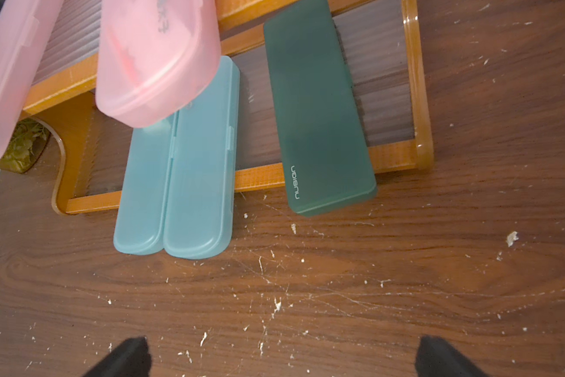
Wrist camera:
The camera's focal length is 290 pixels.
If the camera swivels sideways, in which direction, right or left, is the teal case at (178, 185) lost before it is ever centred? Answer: right
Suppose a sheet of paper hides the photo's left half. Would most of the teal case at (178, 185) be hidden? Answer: yes
